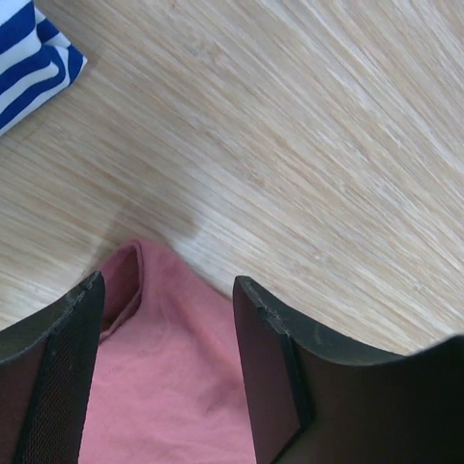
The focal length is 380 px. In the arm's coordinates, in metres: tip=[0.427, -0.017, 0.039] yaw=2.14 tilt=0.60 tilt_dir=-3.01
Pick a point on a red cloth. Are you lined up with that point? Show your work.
Red cloth: at (166, 403)
Spot straight below the gripper: (158, 260)
Gap right in the picture: about 0.003 m
Gap up in the picture: about -0.079 m
Picture right, in the arm's axes = (cos(yaw), sin(yaw)) = (cos(2.14), sin(2.14)) = (-0.539, 0.842)
Picture up, in the arm's axes = (-sin(yaw), cos(yaw)) = (-0.842, -0.539)
Move = gap right * picture right + gap up * picture up = 0.003 * (-0.539, 0.842) + (-0.079) * (-0.842, -0.539) = (0.065, 0.045) m
New position = tip + move = (0.427, -0.017) + (0.065, 0.045) = (0.492, 0.028) m
Length of the move = sqrt(0.065^2 + 0.045^2) = 0.079 m
Lined up (within 0.02 m)? 0.079 >= 0.02, so no
